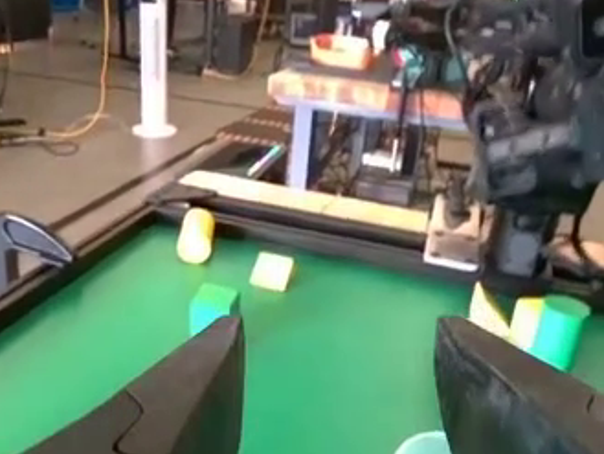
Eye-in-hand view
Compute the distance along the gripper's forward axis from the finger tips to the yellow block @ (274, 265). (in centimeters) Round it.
Approximately 39 centimeters.
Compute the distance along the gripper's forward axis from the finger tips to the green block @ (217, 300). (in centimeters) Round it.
Approximately 30 centimeters.
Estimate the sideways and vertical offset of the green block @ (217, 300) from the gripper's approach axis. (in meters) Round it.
0.07 meters to the left and 0.13 meters down.
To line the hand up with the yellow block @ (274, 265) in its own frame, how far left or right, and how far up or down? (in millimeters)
27 millimeters to the left and 145 millimeters down.
